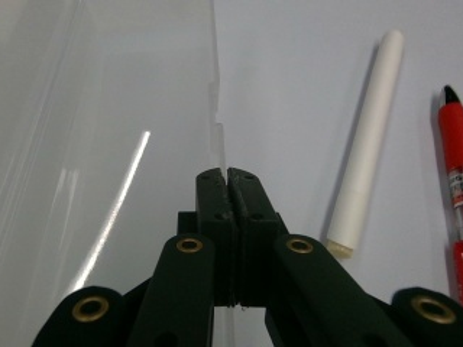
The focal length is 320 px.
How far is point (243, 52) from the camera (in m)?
0.206
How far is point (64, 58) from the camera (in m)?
0.222
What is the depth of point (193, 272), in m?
0.063
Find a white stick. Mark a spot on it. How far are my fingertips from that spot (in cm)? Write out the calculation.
Where the fingertips would meet: pixel (223, 194), depth ≈ 11.4 cm
White stick: pixel (346, 226), depth ≈ 13.9 cm
Ahead = object depth - fingertip depth = 13.9 - 11.4 = 2.5 cm
Right of the fingertips ≈ 5.7 cm
Down from the fingertips ≈ 1.6 cm
Total distance = √(ahead² + right² + down²) = √(2.5² + 5.7² + 1.6²) = 6.4 cm
